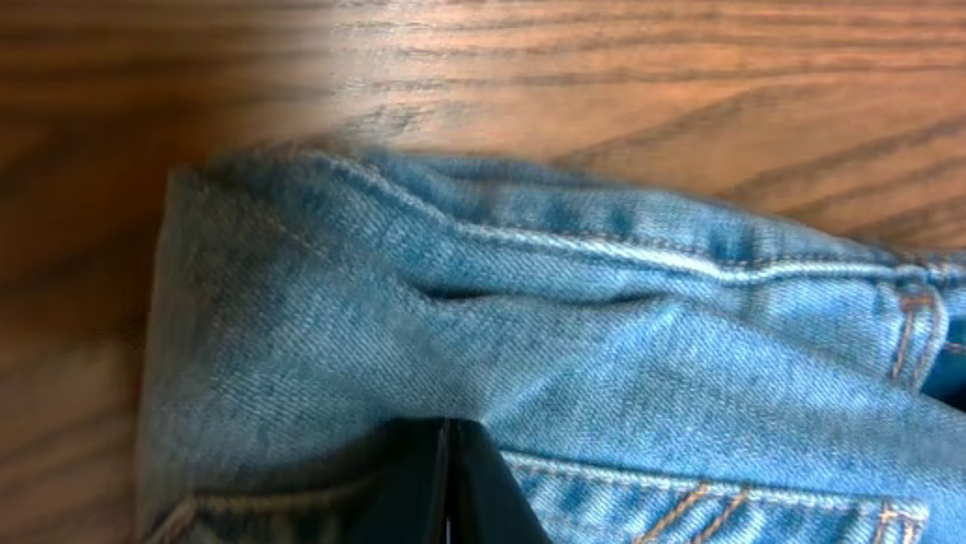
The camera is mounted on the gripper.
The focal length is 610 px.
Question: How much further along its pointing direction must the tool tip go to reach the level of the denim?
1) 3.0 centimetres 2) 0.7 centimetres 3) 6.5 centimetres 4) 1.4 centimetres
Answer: 1)

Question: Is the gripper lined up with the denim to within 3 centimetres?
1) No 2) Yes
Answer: 1)

